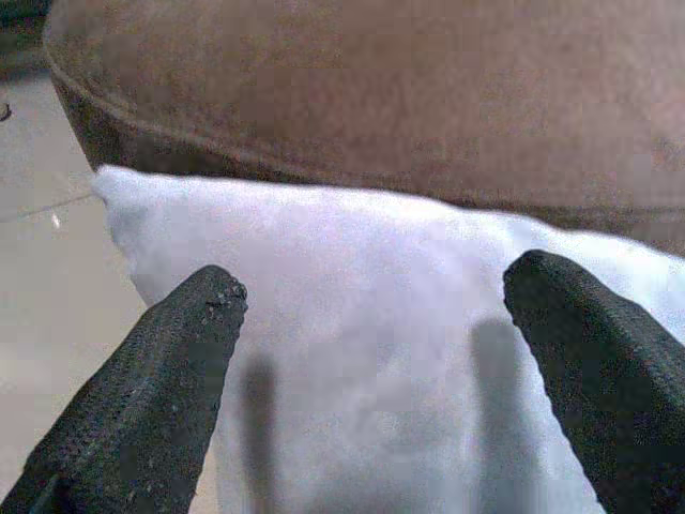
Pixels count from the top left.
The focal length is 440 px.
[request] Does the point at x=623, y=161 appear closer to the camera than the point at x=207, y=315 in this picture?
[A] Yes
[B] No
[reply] [B] No
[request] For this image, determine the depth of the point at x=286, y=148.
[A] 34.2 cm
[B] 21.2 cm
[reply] [B] 21.2 cm
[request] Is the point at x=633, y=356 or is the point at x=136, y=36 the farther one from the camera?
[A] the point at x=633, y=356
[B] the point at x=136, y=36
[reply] [B] the point at x=136, y=36
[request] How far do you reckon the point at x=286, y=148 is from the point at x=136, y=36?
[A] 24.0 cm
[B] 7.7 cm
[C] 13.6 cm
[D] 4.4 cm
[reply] [C] 13.6 cm
